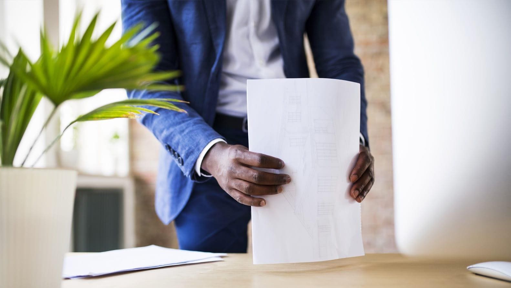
The maximum extent of the white sheet of paper located at 309,165 is roughly 11.3 inches.
A string stretched from the white sheet of paper located at 309,165 to the white shirt cuff located at 204,154 would measure 10.6 inches.
Of the green palm frond located at 97,63 and the white sheet of paper located at 309,165, the one in front from the camera's view is the green palm frond.
The depth of the white shirt cuff located at 204,154 is 46.0 inches.
